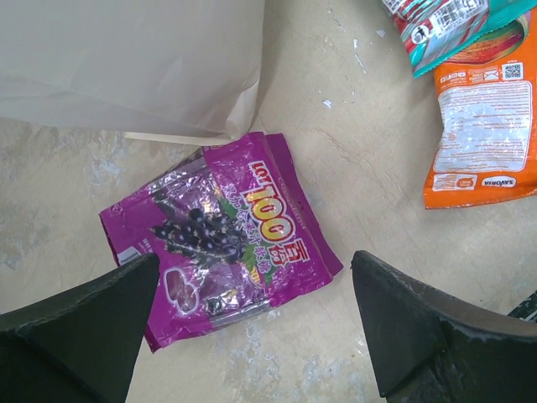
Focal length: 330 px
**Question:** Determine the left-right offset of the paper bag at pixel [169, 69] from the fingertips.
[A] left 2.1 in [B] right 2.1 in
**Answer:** A

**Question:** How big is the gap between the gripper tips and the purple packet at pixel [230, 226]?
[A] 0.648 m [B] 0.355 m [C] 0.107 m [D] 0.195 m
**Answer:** C

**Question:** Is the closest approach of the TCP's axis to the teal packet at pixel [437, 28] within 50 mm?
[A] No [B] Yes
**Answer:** A

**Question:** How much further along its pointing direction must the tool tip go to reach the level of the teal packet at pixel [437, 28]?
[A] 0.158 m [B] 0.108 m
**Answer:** A

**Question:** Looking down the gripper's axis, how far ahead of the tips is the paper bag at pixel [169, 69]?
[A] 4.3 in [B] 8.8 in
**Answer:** A

